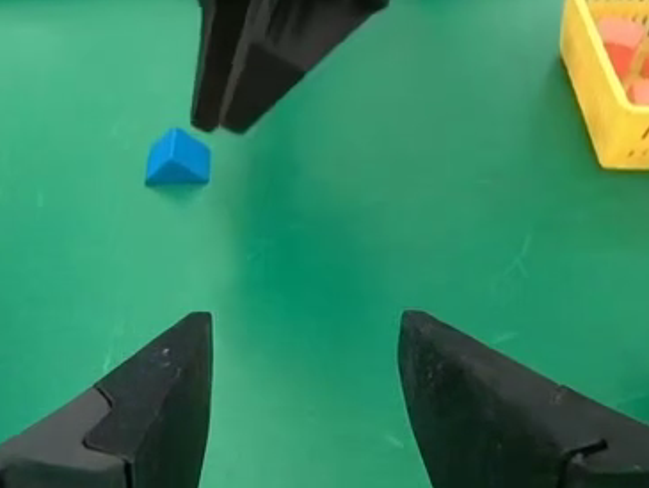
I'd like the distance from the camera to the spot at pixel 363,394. 27.0 cm
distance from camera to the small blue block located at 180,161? 34.0 cm
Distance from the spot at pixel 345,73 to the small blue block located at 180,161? 14.5 cm
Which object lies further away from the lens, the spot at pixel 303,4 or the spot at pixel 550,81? The spot at pixel 550,81
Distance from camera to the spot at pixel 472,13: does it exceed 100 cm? No
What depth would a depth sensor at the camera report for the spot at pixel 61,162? 35.6 cm
